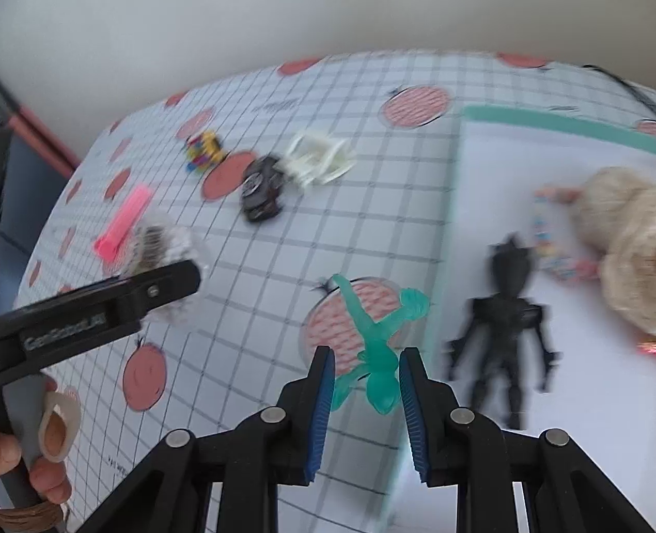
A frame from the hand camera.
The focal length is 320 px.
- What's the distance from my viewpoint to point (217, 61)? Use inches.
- ~19.1 inches.
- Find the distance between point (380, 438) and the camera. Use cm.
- ~15.6 centimetres.
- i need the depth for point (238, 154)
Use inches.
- ~12.4 inches.
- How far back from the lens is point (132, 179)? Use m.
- ~0.408 metres.
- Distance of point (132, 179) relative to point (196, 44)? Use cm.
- ~29.0 centimetres.
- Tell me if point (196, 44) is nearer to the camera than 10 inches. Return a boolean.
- False
